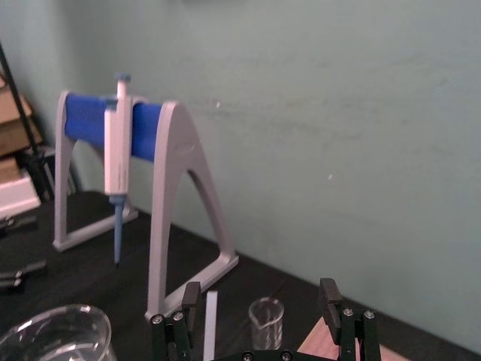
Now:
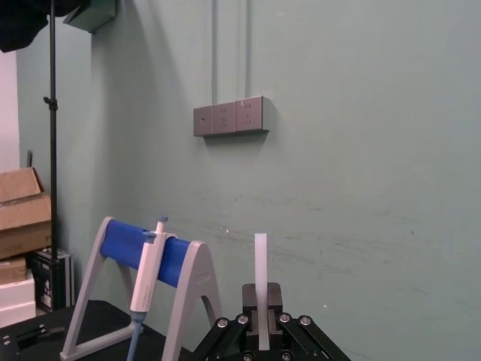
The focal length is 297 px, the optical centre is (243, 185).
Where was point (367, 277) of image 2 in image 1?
[379, 140]
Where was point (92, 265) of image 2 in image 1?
[60, 149]
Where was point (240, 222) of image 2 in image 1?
[232, 93]
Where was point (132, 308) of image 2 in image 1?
[107, 190]
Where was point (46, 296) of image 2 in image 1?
[47, 193]
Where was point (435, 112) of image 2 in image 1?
out of view
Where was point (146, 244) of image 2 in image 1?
[107, 112]
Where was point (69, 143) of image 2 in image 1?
[16, 18]
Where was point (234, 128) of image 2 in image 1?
out of view
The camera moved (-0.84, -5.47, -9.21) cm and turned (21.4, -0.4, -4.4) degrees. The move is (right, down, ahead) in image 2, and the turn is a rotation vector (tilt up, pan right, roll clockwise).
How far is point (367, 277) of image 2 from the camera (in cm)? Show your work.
In image 1: (379, 140)
Lens distortion: small
Corrected for the turn = (379, 140) rotated by (-21.4, 0.4, 4.4) degrees = (383, 263)
Parallax in x = 383 − 367 = 16 px
Pixels from centre = 383 − 243 = 140 px
Depth = (focal length × move right − pixels from centre × move ahead) / parallax = (297 × (-0.84) − 140 × (-9.21)) / 16 = (-249.48 − (-1289.4)) / 16 = 1039.92 / 16 = 65.0 cm
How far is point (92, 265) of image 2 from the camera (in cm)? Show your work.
In image 1: (60, 149)
Lens distortion: small
Corrected for the turn = (60, 149) rotated by (-21.4, 0.4, 4.4) degrees = (59, 247)
Parallax in x = 59 − 92 = -33 px
Pixels from centre = 59 − 243 = -184 px
Depth = (focal length × move right − pixels from centre × move ahead) / parallax = (297 × (-0.84) − (-184) × (-9.21)) / (-33) = (-249.48 − 1694.64) / (-33) = -1944.12 / (-33) = 58.9 cm
